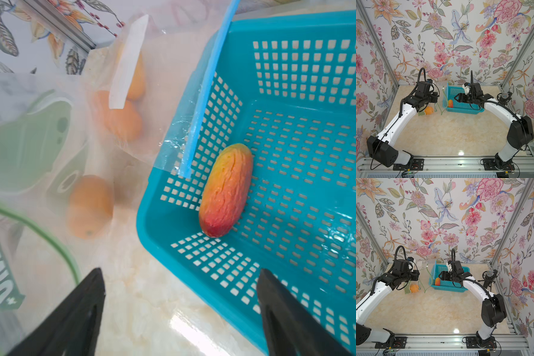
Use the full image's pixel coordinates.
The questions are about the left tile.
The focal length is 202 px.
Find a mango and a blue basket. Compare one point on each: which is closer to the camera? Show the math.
Mango: pixel (226, 191), depth ≈ 24.6 cm
Blue basket: pixel (355, 23), depth ≈ 17.1 cm
Comparison: 17.1 < 24.6
Answer: blue basket
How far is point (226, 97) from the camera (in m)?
0.279
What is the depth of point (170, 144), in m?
0.243
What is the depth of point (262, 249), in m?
0.256
